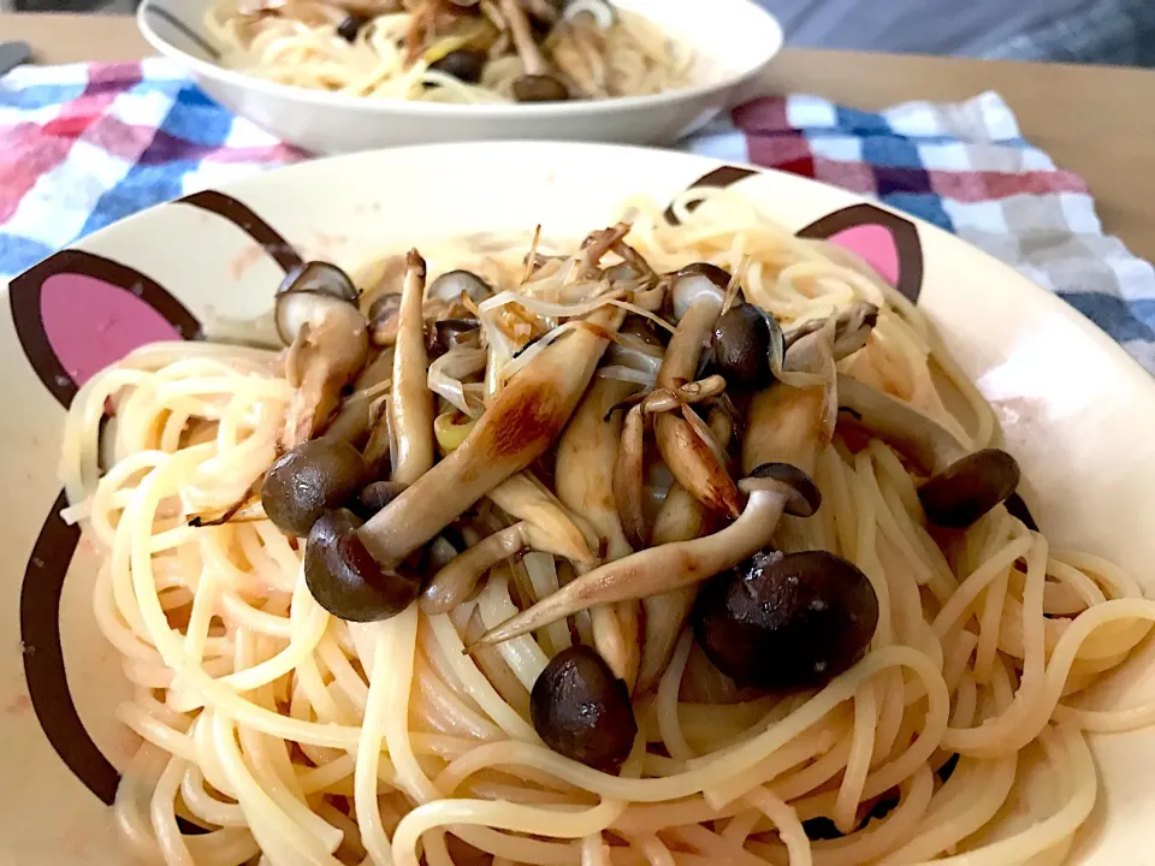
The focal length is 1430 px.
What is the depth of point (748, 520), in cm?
19.8
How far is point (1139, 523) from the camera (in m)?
0.23
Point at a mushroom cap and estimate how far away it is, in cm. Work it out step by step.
Location: (786, 618)
Edges: (694, 630), (877, 606)
Apparent size = sqrt((877 - 694)**2 + (630 - 606)**2) = 185 px
Real size ~ 2.5 cm
Distance from the camera = focal length * real size / apparent size = 1430 * 2.5 / 185 = 19.3 cm
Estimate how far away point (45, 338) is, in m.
0.26
